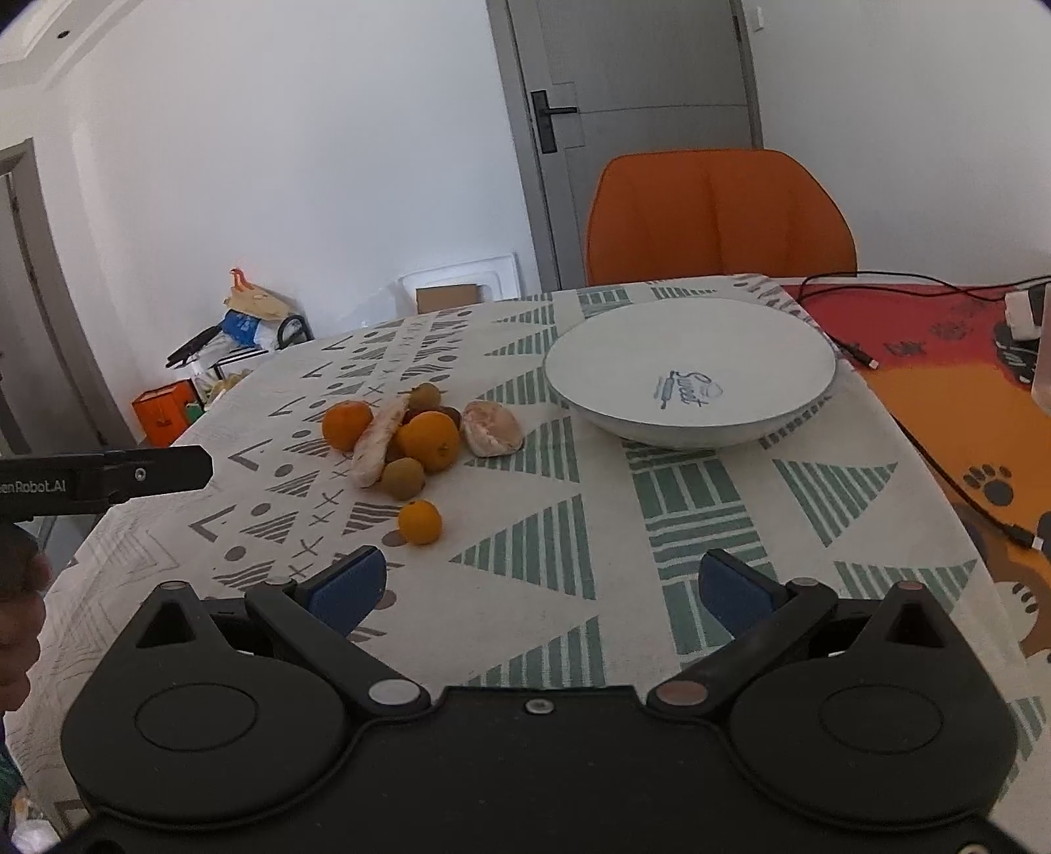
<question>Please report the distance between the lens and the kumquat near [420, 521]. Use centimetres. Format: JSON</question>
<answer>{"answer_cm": 26.0}</answer>
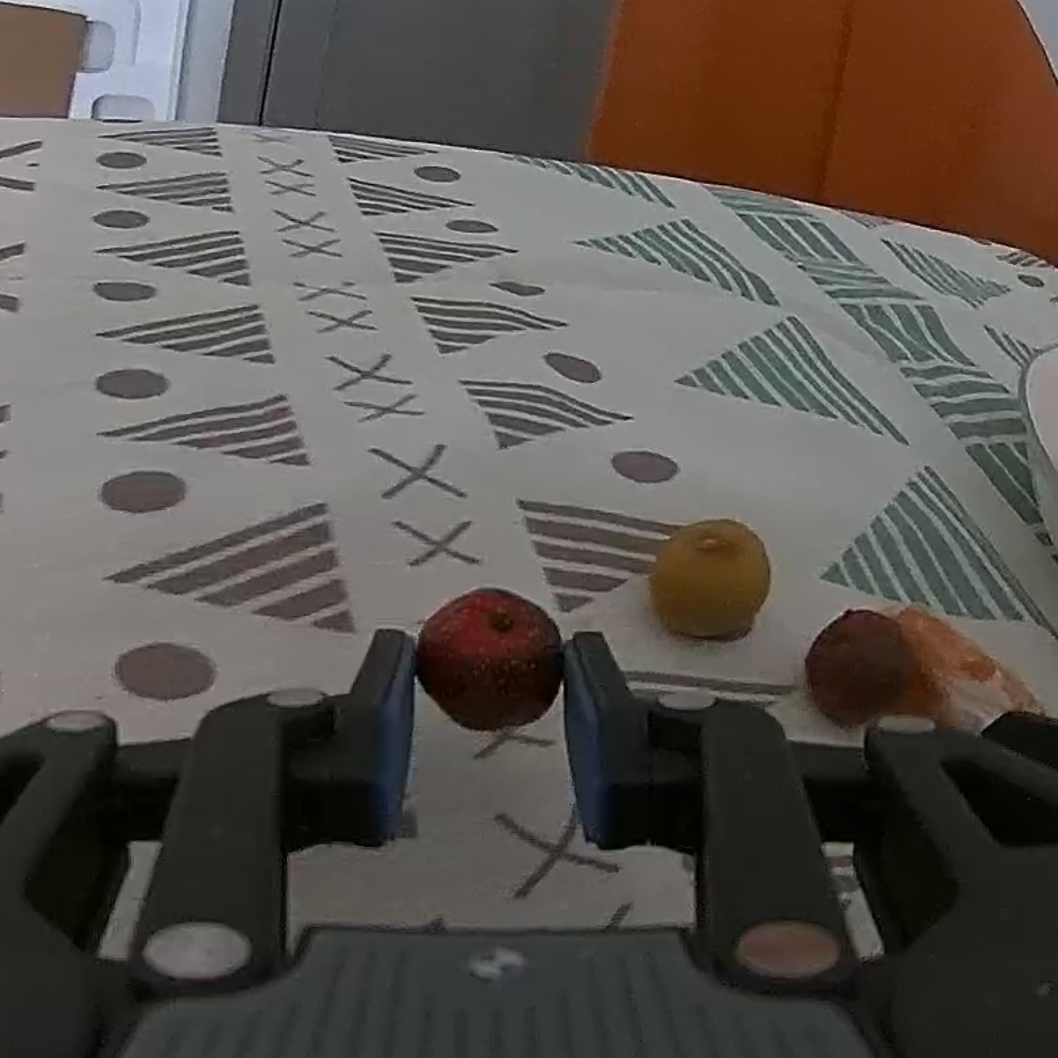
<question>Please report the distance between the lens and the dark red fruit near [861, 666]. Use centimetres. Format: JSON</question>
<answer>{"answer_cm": 20.2}</answer>
